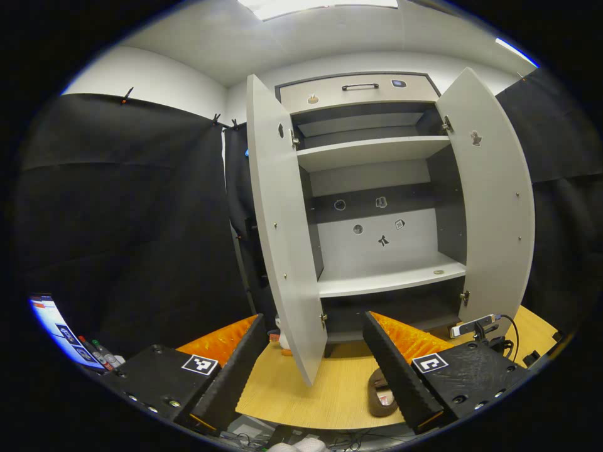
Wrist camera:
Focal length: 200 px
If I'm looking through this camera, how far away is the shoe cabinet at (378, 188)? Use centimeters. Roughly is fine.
The depth is 75 cm.
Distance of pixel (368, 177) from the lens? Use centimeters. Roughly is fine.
75 cm, roughly.
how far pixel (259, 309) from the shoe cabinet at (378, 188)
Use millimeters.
Best guess: 1112 mm.
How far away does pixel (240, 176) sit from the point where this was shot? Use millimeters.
Close to 1136 mm.
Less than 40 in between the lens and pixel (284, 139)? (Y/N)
Y.
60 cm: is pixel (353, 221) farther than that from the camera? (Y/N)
Y.
